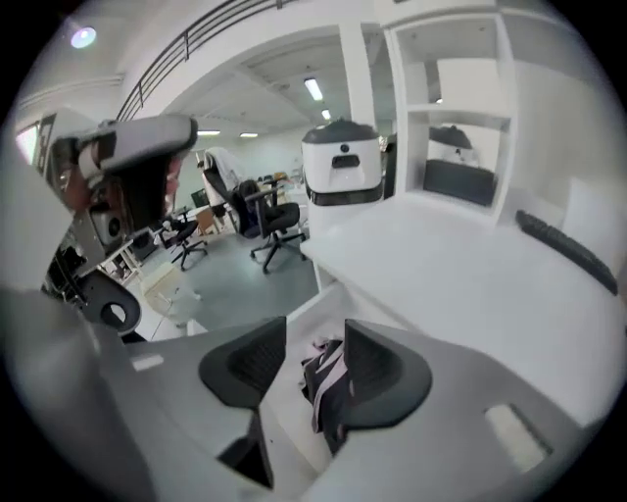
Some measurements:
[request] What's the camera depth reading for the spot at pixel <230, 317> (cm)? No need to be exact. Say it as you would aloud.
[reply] eighty-six centimetres
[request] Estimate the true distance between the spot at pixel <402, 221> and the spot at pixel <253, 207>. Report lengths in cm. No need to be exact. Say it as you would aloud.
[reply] one hundred eight centimetres
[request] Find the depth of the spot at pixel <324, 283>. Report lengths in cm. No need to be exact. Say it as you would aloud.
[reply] thirty-three centimetres
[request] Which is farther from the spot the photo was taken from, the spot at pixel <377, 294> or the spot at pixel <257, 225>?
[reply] the spot at pixel <257, 225>
